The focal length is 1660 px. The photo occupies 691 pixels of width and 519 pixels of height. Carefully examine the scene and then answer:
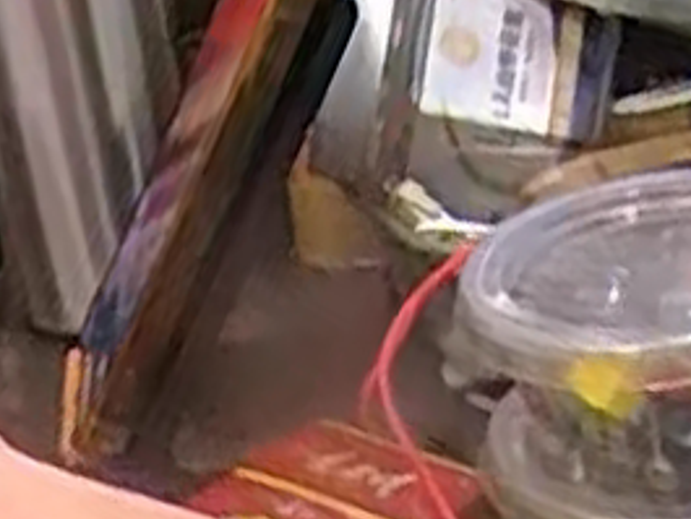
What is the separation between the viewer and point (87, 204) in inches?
20.39

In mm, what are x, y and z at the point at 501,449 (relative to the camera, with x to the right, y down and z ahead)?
(32, 39, 337)

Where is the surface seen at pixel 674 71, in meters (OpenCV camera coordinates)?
(0.087, -0.050, 0.437)

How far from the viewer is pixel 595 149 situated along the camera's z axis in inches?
16.13

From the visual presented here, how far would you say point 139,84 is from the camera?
51.1 cm

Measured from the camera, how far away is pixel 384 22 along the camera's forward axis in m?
0.435

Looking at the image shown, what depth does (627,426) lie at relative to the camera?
31.7cm

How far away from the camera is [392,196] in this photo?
16.72 inches

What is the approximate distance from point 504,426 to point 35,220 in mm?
223

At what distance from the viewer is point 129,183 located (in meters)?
0.525

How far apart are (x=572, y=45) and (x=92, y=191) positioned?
0.168 m

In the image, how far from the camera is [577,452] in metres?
0.324

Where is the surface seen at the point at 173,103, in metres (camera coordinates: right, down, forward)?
(-0.052, -0.047, 0.515)

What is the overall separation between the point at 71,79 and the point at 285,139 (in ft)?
0.354

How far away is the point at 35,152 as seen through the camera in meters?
0.511

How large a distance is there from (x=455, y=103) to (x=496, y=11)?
0.086 feet

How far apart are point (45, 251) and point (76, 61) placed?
59 millimetres
